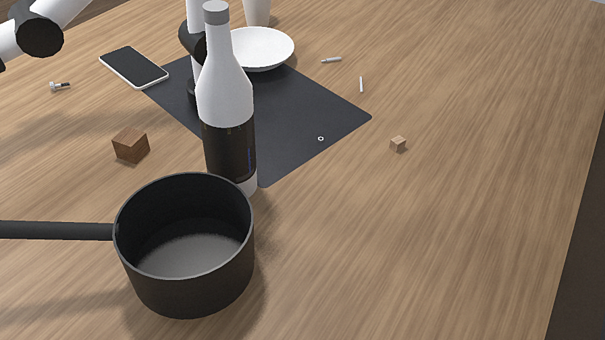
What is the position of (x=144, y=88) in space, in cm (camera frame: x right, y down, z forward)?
(-31.2, -16.3, 92.5)

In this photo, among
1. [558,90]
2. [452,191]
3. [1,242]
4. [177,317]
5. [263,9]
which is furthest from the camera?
[263,9]

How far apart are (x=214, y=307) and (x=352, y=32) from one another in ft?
2.54

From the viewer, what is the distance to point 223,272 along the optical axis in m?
0.54

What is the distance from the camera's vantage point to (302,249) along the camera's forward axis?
665 millimetres

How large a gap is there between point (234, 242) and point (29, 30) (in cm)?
43.9

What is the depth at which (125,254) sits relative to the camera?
0.59 meters

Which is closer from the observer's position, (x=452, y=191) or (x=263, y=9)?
(x=452, y=191)

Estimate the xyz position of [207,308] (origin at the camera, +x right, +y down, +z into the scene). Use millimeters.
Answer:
(-117, 171, 576)

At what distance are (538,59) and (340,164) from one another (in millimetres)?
595

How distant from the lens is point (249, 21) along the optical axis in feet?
3.62

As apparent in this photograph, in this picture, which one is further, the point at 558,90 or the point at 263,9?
the point at 263,9

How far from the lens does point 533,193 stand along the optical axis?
0.76 metres

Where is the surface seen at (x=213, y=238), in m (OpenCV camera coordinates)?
(-0.128, 0.098, 0.669)

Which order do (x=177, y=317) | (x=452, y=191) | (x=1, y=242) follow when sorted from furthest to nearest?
(x=452, y=191), (x=1, y=242), (x=177, y=317)

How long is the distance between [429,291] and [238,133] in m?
0.33

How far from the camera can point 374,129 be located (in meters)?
0.86

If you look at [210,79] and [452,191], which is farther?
[452,191]

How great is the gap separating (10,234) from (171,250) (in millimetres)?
195

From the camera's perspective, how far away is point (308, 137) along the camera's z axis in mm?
840

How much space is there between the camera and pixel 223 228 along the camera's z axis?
683mm

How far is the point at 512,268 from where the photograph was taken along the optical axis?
0.66 meters

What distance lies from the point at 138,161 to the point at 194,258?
0.23 m
